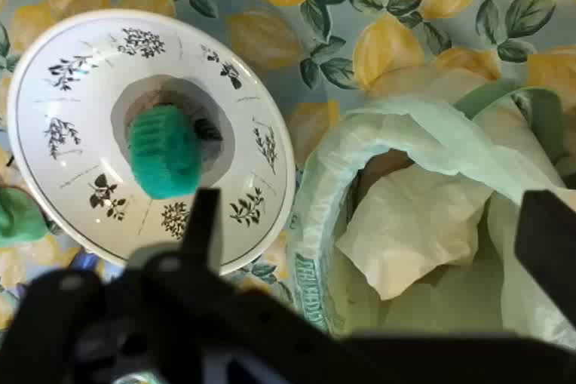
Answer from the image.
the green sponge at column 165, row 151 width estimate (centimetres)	7.5
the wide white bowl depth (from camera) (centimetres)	60.9
